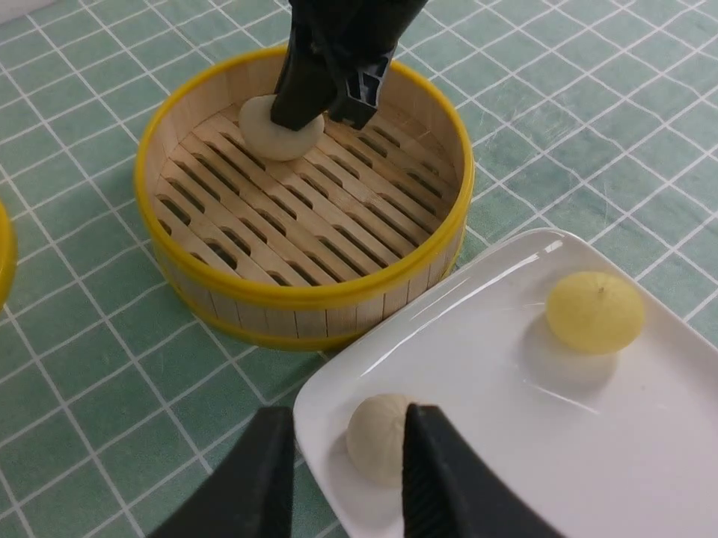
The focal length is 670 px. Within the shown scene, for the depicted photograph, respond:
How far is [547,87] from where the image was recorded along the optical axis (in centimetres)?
58.9

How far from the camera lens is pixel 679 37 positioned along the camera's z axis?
0.634 m

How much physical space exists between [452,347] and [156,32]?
406 mm

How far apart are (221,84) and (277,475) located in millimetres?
443

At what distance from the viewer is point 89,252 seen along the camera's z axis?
466mm

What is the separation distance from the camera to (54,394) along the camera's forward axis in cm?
40.2

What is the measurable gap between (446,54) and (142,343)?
0.372m

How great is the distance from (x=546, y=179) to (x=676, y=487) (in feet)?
0.783

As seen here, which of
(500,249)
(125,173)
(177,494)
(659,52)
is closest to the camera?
(177,494)

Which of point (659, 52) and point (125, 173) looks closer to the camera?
point (125, 173)

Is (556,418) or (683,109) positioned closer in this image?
(556,418)

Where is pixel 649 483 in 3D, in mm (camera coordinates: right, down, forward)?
(159, 118, 381)

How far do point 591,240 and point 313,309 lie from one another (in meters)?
0.223

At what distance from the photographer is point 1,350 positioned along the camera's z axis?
0.418 metres

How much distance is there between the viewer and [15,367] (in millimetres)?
412

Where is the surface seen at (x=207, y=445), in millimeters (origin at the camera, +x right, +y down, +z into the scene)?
(-88, 102, 386)

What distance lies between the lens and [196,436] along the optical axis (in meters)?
0.389

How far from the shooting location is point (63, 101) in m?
0.555

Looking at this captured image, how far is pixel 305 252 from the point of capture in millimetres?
438

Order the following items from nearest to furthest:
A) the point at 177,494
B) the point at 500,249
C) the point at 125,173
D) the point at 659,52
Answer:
the point at 177,494 < the point at 500,249 < the point at 125,173 < the point at 659,52

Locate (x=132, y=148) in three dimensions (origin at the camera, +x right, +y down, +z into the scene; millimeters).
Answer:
(-179, -95, 526)

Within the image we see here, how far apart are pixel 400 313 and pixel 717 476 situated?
196 mm

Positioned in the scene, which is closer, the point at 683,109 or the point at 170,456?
the point at 170,456
